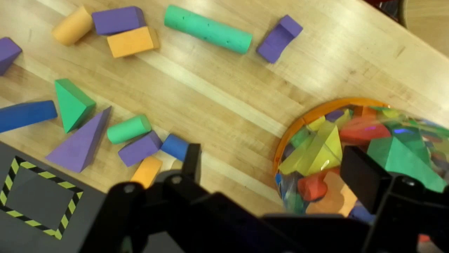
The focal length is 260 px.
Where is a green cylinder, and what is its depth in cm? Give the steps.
Position in the image: (211, 31)
Opposite edges: (165, 14), (249, 45)
Size in the image = √((249 − 165)² + (45 − 14)²) = 90 px
True size ≈ 15.5 cm
Depth = focal length × true size / size in the image = 260 × 15.5 / 90 = 44.8 cm
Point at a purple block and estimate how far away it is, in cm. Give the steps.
Position in the image: (117, 20)
Opposite edges: (94, 25), (143, 16)
Size in the image = √((143 − 94)² + (25 − 16)²) = 50 px
True size ≈ 8.4 cm
Depth = focal length × true size / size in the image = 260 × 8.4 / 50 = 43.7 cm
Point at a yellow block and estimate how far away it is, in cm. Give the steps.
Position in the image: (136, 40)
Opposite edges: (110, 47), (156, 35)
Size in the image = √((156 − 110)² + (47 − 35)²) = 48 px
True size ≈ 8.5 cm
Depth = focal length × true size / size in the image = 260 × 8.5 / 48 = 46.0 cm
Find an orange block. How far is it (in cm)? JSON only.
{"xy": [148, 169], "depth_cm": 52.3}
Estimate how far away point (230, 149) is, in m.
0.53
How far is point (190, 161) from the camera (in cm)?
13.3
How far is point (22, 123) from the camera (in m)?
0.47
